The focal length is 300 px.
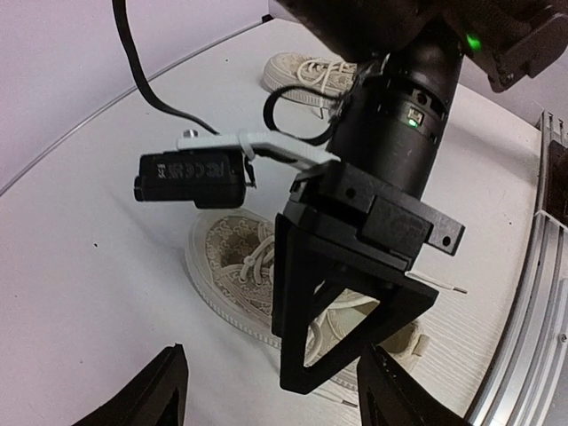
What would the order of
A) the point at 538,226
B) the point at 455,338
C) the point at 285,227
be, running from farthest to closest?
the point at 538,226, the point at 455,338, the point at 285,227

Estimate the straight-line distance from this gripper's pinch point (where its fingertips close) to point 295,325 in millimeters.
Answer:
30

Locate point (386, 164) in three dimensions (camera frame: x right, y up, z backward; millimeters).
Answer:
(48, 19, -126)

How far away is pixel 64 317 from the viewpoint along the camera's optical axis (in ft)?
0.899

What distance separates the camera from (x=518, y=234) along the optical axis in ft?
1.024

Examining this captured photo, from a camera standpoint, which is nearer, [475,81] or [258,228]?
[258,228]

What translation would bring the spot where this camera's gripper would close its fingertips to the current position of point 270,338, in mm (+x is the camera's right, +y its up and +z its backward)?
(-6, -62, -153)

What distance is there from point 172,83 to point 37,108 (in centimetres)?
27.4

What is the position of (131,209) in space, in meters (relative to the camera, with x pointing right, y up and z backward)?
(-0.186, -0.003, -0.359)

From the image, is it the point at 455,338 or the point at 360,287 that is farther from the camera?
the point at 455,338

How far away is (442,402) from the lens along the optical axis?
0.706 ft

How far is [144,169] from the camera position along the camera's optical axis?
0.129 metres

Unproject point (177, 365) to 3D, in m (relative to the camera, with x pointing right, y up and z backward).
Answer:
(-0.032, -0.051, -0.085)

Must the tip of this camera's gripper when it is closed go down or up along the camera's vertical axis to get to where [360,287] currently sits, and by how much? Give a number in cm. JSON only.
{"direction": "up", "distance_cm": 1.9}

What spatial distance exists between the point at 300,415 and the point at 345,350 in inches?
6.03

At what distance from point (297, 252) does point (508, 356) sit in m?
0.289

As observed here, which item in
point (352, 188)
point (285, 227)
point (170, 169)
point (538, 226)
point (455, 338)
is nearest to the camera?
point (352, 188)

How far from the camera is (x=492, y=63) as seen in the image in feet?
0.379

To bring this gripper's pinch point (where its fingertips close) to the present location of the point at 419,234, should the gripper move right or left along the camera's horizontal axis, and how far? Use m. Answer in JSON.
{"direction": "right", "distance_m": 0.053}

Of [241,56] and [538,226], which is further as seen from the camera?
[241,56]

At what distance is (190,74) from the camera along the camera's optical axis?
0.545 meters

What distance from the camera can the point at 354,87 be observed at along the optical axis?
0.145m

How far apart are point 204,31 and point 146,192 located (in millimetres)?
670

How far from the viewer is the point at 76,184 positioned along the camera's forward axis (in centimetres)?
39.2

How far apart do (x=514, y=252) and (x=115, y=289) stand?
0.482 meters

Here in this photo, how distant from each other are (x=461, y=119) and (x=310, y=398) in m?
0.487

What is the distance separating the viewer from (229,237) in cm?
28.3
